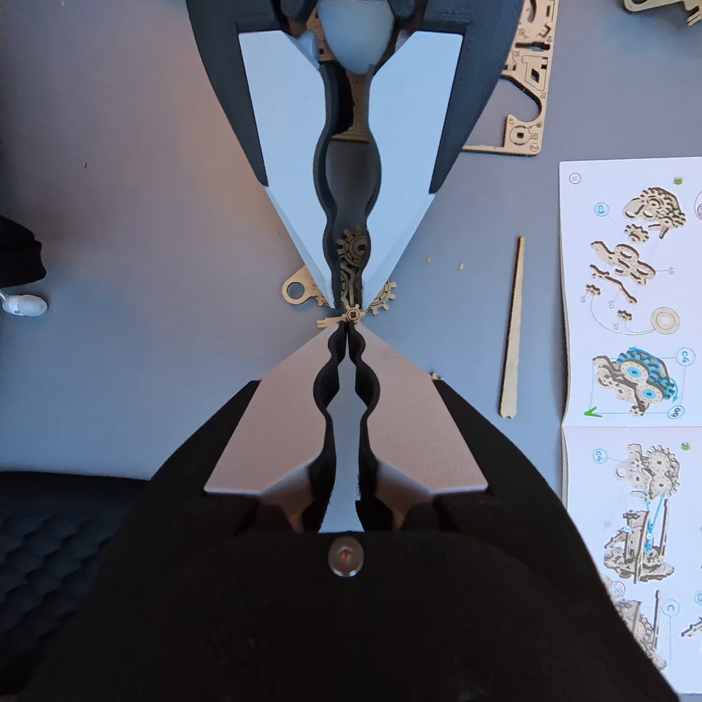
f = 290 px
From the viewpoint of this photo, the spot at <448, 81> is 8.8 cm away.
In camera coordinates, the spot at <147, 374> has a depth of 18.1 cm.
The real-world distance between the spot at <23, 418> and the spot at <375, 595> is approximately 24.9 cm.
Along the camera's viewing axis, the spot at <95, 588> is 5.0 cm out.
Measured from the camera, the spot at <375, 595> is 4.6 cm away.
